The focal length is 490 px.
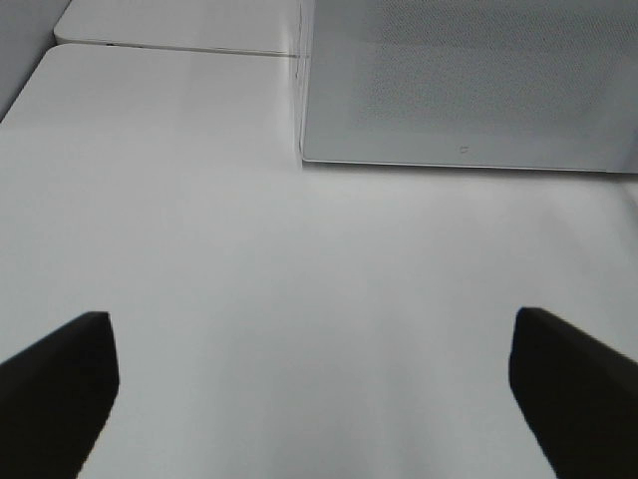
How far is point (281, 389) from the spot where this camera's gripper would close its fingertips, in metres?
0.259

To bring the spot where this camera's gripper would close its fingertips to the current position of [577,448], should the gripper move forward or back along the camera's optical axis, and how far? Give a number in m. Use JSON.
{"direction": "back", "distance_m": 0.024}

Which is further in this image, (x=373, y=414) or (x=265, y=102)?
(x=265, y=102)

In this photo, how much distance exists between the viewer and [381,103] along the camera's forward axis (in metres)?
0.448

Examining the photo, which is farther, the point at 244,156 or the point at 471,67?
the point at 244,156

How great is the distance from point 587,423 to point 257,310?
1.076ft

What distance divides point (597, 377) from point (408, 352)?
308mm

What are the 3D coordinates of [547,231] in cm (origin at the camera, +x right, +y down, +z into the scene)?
(22.3, 1.3, 48.0)

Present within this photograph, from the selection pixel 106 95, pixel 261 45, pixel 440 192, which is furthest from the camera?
pixel 261 45

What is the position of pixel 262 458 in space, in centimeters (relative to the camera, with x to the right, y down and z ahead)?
(-3.6, 16.0, 32.9)

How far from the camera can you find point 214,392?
356 mm

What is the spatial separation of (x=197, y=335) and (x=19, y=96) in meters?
0.387

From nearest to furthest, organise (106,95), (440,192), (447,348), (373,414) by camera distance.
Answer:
(373,414)
(447,348)
(440,192)
(106,95)

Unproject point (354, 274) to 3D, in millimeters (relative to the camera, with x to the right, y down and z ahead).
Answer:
(33, 50, 433)

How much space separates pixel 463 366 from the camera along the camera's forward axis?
0.382 meters

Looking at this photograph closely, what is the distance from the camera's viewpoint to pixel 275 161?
52.7 centimetres

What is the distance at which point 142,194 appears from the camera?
482 millimetres

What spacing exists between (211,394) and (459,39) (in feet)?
1.094

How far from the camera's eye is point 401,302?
41.8cm

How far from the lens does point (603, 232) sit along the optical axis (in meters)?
0.483

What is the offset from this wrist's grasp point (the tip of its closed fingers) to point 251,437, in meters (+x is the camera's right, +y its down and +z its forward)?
(-0.044, 0.118, 0.217)

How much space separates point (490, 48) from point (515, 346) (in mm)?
345

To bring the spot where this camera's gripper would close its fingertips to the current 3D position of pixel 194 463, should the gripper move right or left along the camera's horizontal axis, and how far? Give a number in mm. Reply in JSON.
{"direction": "left", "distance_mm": 80}

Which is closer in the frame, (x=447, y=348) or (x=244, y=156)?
(x=447, y=348)

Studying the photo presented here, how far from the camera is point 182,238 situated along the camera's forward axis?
449 mm

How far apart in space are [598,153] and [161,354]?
0.449m

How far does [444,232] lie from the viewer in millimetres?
471
